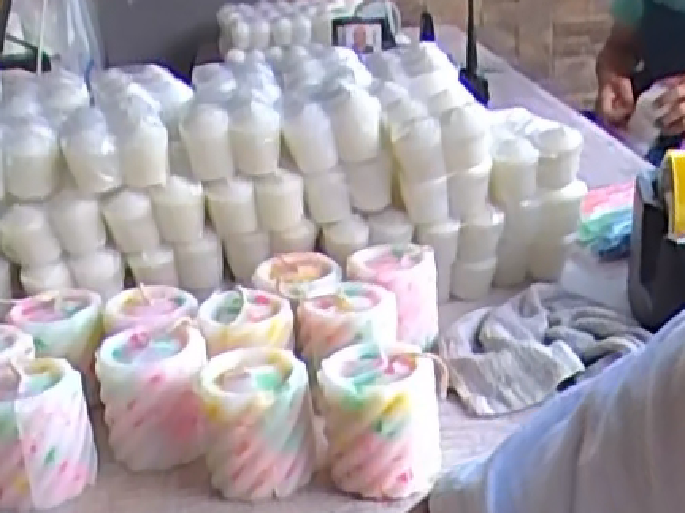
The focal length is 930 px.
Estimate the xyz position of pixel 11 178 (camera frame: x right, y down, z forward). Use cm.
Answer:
(-24.5, -5.8, 68.8)

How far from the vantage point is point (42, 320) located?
64.6 centimetres

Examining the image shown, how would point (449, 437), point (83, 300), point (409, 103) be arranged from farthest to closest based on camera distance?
point (409, 103)
point (83, 300)
point (449, 437)

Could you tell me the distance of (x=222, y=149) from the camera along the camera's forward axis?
2.241 ft

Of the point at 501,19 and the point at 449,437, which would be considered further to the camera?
the point at 501,19

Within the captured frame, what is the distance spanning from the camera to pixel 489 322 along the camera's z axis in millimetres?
712

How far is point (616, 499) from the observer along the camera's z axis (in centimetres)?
27.2

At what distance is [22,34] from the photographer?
2042 mm

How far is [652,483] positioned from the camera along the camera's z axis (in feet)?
0.859

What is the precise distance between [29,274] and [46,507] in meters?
0.195

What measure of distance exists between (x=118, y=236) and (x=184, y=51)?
175.2cm

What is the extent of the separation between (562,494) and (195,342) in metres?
0.341

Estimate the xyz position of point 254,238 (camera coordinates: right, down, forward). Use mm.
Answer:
(-69, -14, 731)

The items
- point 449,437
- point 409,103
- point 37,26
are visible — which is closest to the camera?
point 449,437

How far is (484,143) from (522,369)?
190 millimetres

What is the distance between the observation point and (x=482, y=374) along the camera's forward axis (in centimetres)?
64.7

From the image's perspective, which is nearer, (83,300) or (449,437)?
(449,437)

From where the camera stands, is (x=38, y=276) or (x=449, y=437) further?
(x=38, y=276)

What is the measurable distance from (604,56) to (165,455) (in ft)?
4.341

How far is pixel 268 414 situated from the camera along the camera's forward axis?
53.6 centimetres

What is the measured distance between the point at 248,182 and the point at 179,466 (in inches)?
9.36

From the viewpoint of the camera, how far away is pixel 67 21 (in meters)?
2.062

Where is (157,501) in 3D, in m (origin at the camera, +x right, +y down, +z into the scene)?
(-0.110, 0.146, 0.555)
